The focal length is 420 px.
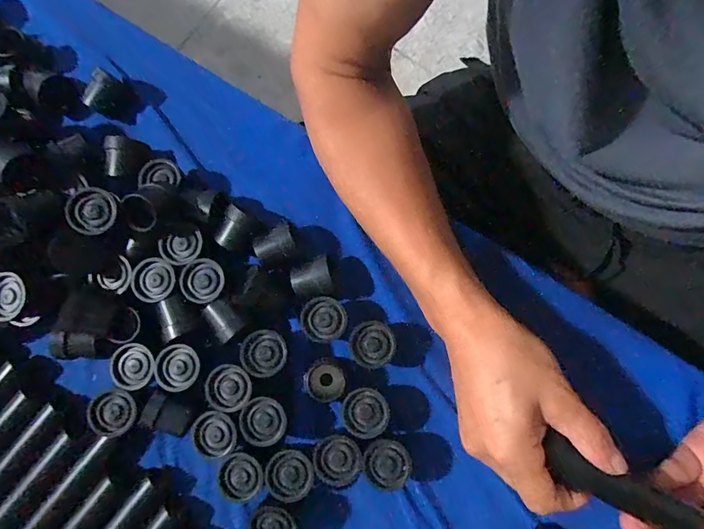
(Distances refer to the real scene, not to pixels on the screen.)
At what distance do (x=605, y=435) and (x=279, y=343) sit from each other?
0.228 meters

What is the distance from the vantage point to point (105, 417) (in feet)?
1.054

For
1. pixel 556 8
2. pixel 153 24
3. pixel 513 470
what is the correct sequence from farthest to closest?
pixel 153 24, pixel 513 470, pixel 556 8

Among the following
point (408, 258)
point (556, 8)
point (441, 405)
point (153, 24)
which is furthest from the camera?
point (153, 24)

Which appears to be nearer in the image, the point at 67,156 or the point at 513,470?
the point at 513,470

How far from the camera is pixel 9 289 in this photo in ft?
1.004

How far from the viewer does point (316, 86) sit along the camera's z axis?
30.4 centimetres

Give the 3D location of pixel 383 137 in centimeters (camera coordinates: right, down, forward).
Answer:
(2.3, -9.4, 31.0)

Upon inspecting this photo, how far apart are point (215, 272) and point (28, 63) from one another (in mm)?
261

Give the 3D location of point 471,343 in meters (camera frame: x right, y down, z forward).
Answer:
(0.078, 0.051, 0.275)

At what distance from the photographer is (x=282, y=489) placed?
309mm

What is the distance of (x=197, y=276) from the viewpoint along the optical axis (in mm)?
336

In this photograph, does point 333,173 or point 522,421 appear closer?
point 522,421

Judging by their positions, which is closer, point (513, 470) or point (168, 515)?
point (513, 470)

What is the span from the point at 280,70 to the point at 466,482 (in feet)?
3.729

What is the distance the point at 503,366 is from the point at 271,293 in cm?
17.9

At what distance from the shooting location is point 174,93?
0.393 m

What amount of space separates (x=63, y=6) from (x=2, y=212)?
0.705ft

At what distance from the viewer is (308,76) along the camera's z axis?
0.305 m

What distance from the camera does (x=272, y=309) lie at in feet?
1.097

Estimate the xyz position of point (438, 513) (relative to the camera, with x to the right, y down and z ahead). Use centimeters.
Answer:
(6.8, 19.5, 33.0)

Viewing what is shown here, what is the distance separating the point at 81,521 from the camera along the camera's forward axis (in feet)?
1.058

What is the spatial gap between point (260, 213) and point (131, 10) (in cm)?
101.9
